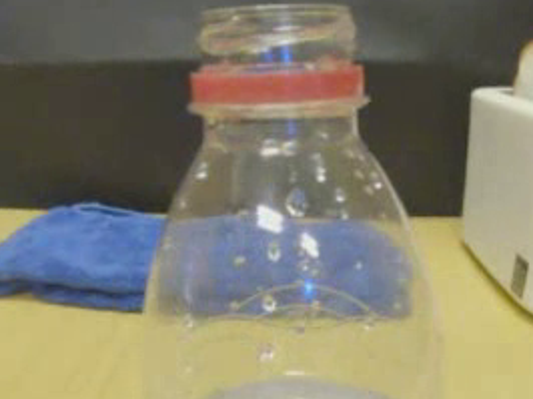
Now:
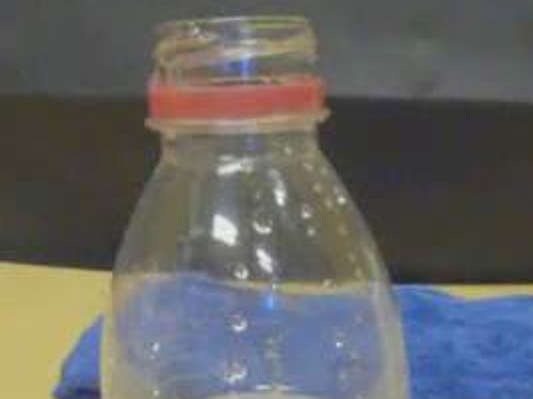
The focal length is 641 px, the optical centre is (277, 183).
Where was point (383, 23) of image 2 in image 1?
[235, 1]
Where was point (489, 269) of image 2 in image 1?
hidden
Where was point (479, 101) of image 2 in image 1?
hidden
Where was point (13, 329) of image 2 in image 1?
out of view
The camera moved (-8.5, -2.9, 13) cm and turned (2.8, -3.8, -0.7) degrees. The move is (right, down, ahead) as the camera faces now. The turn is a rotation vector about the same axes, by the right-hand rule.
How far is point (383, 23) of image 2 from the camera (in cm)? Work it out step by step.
In image 1: (235, 1)
Lens distortion: too large to triangulate
Estimated depth ≈ 50.3 cm
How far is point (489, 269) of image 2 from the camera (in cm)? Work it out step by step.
In image 1: hidden, so can't triangulate
Estimated depth ≈ 54.6 cm
